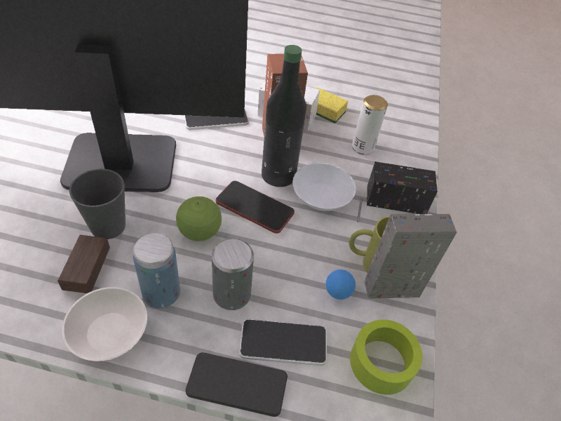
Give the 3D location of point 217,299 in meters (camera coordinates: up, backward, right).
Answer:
(-0.151, -0.821, -0.107)

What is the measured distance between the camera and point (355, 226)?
97.9cm

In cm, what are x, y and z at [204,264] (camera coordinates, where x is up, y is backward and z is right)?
(-9.9, -88.7, -13.9)

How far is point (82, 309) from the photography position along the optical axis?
0.785m

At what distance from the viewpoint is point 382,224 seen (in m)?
0.876

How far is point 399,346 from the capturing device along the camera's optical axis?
800mm

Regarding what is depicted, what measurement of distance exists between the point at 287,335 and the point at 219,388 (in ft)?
0.455

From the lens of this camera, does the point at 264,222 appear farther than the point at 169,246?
Yes

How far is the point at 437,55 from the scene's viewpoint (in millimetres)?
1445

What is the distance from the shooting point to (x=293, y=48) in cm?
83.4

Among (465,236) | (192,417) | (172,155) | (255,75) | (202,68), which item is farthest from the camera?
(465,236)

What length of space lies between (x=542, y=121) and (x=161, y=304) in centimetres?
235.5

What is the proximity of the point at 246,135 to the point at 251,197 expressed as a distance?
0.203m

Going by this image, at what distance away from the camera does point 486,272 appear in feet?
5.962

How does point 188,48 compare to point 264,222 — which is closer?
point 188,48

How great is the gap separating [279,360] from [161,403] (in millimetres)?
789

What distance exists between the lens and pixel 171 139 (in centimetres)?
108.8
